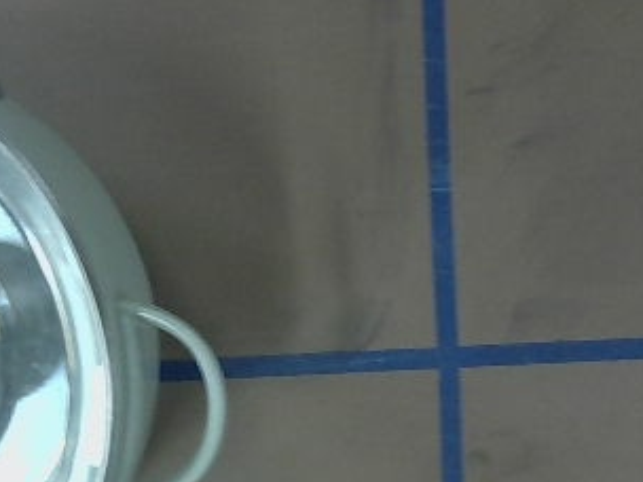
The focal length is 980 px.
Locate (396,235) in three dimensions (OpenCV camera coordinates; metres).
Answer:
(0.033, -0.002, 0.451)

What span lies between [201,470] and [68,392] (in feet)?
0.17

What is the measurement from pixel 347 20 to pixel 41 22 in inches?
5.42

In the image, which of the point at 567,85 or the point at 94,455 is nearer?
the point at 94,455

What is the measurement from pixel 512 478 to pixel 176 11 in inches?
10.32

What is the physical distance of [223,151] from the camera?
0.45 m

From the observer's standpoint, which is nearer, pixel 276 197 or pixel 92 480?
pixel 92 480

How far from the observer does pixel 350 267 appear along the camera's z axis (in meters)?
0.45

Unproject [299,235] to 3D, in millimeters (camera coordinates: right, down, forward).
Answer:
(-10, -2, 448)

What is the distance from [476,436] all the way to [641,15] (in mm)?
199

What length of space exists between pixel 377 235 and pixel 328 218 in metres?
0.02

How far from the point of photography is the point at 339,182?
449 millimetres

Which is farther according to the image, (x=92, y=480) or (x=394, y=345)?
(x=394, y=345)

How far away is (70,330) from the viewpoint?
31.5 centimetres

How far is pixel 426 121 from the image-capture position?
45.1 centimetres

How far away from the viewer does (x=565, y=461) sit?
45.7 cm

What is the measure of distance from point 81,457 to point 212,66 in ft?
0.66

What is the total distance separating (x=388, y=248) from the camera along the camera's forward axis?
45.1 centimetres

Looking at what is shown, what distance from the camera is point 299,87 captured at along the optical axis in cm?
44.7

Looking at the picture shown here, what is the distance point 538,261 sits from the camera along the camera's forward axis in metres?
0.46

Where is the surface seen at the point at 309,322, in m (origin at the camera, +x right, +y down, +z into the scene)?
(-0.005, 0.037, 0.449)
